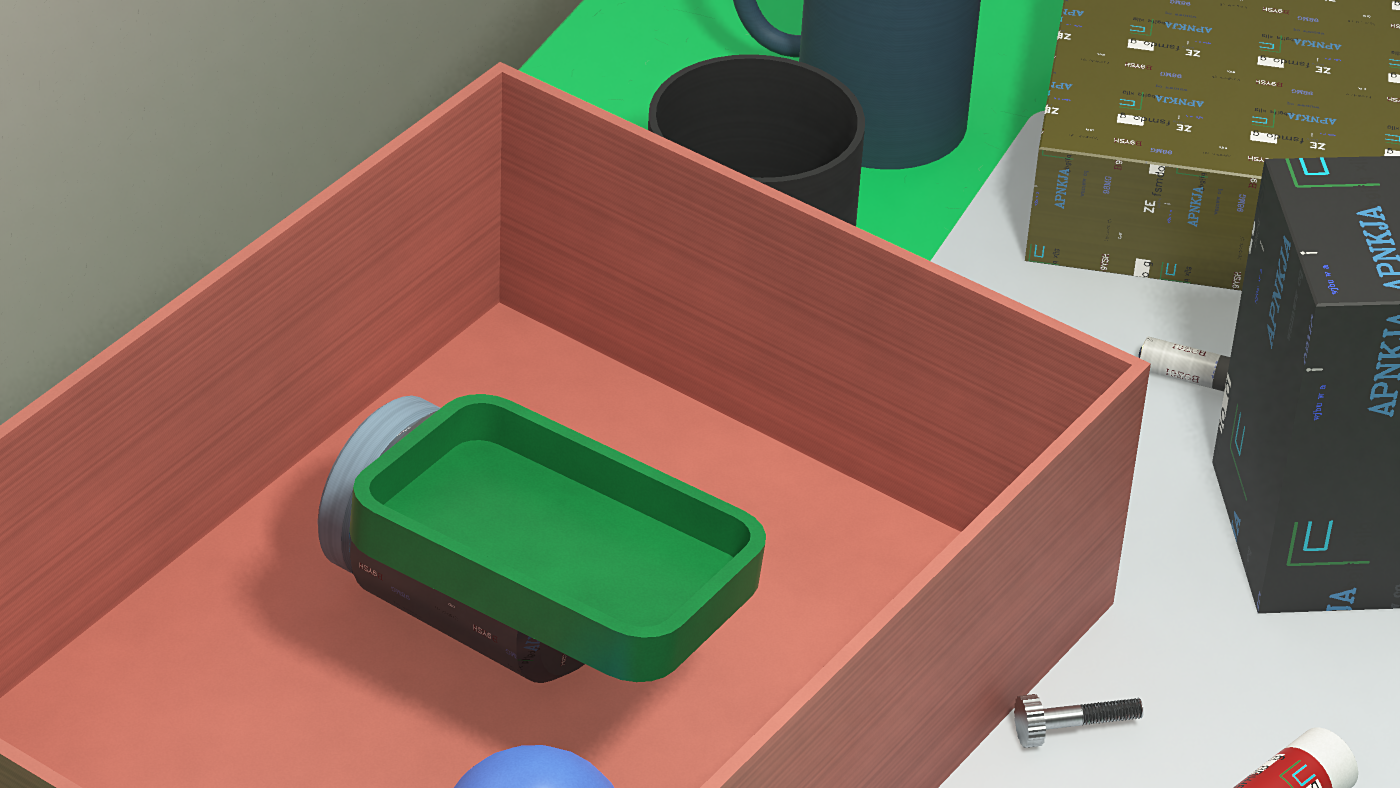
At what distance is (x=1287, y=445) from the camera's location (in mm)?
1409

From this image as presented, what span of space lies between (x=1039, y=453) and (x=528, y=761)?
0.259 metres

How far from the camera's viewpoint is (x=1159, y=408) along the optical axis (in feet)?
5.097

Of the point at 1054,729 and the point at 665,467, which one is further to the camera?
the point at 665,467

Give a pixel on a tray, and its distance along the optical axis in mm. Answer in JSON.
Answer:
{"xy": [558, 536], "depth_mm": 1352}

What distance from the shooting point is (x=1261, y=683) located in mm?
1433

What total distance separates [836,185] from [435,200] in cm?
16.1

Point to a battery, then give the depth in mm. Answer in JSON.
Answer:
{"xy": [1185, 363], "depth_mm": 1558}

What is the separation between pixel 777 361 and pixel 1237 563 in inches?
7.72

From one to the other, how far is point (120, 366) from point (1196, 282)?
0.487 m

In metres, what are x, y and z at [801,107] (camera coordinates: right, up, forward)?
(0.042, 0.119, 1.584)

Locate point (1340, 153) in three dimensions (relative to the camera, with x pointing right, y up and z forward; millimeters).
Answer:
(268, 100, 1591)

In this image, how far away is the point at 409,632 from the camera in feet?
4.690

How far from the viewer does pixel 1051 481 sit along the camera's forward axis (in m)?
1.350

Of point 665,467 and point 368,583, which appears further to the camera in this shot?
point 665,467

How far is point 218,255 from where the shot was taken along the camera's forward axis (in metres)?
2.001

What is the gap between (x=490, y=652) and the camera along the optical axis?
54.63 inches

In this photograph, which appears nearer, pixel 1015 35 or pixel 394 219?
pixel 394 219

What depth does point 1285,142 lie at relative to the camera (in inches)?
62.81
